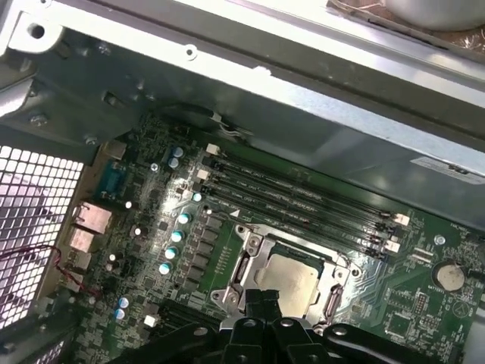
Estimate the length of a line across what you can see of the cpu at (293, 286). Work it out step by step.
Real size ≈ 4.5 cm
Opposite edges: (266, 265), (313, 302)
Size in the image = √((313 − 266)² + (302 − 265)²) = 60 px
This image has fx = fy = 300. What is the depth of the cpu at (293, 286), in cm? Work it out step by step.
Depth = focal length × real size / size in the image = 300 × 4.5 / 60 = 22.5 cm
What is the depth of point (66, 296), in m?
0.232
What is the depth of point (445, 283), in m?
0.222
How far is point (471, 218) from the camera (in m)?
0.206
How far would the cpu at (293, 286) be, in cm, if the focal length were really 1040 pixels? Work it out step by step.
Depth = focal length × real size / size in the image = 1040 × 4.5 / 60 = 78.0 cm
